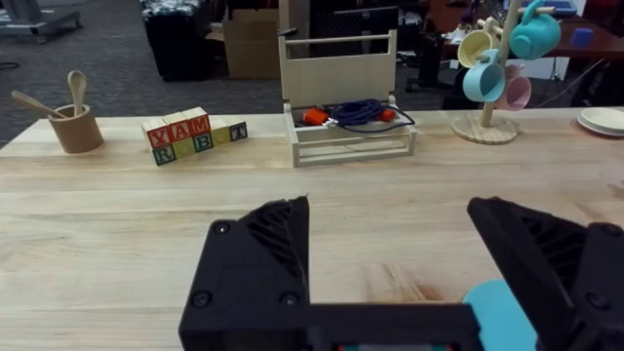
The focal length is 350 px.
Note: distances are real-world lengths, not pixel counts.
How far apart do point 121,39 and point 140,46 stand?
457mm

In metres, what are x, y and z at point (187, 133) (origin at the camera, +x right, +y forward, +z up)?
(-0.183, 0.534, 0.069)

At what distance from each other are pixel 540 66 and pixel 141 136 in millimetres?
3333

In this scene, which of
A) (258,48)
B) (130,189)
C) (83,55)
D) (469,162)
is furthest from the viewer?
(83,55)

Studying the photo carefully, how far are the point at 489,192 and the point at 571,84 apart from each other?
3123mm

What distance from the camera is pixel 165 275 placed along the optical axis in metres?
0.368

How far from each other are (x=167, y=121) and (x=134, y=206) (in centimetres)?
13.5

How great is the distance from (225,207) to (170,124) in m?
0.160

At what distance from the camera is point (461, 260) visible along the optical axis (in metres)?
0.376

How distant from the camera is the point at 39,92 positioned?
120.34 inches

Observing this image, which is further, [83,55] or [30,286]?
[83,55]

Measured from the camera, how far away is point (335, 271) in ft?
1.205

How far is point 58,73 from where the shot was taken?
339.7 cm

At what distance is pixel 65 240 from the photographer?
41.0cm

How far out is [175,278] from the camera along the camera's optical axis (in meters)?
0.364

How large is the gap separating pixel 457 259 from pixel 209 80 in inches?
123.96

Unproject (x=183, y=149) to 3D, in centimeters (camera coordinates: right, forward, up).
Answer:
(-19.2, 54.3, 4.5)

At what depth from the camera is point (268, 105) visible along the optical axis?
2752mm

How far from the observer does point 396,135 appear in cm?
52.6

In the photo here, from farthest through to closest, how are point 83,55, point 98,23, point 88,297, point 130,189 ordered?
point 98,23, point 83,55, point 130,189, point 88,297

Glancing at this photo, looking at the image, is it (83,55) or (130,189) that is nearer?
(130,189)

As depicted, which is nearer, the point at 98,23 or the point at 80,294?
the point at 80,294

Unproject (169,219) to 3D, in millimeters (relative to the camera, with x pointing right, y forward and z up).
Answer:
(-172, 435, -50)
